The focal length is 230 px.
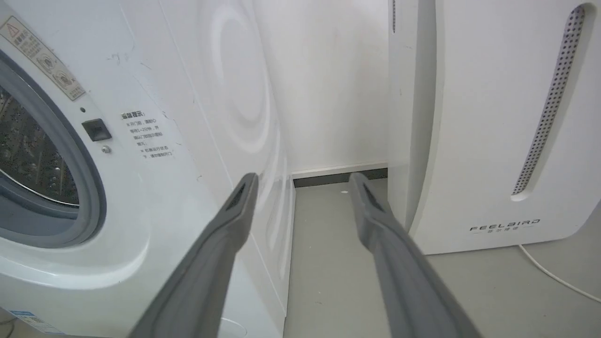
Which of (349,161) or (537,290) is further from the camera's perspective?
(349,161)

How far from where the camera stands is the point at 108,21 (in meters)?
0.164

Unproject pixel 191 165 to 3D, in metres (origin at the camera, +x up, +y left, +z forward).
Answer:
(0.000, 0.107, 0.228)

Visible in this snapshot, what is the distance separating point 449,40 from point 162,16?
1.091 feet

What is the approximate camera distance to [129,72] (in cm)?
18.3

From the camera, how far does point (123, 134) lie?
0.212 meters

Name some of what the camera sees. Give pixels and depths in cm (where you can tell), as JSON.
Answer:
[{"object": "washing machine", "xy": [155, 226], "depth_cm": 27.4}, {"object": "white FEELBIRD appliance", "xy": [492, 141], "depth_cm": 36.1}, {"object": "white cord", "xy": [559, 277]}]

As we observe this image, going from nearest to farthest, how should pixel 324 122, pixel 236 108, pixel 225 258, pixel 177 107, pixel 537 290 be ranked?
pixel 225 258
pixel 177 107
pixel 236 108
pixel 537 290
pixel 324 122

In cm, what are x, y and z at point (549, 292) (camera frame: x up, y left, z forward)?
(-25.6, -50.6, 43.4)

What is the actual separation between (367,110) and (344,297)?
1.702 ft

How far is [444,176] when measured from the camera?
0.406 meters

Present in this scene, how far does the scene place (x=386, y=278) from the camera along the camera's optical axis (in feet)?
0.237

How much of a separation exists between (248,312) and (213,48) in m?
0.412

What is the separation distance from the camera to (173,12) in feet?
0.719

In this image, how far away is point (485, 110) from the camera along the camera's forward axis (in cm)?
33.5

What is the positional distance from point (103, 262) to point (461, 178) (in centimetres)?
62.1

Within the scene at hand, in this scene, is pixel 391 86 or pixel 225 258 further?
pixel 391 86

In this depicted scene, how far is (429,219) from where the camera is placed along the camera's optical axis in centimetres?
47.2
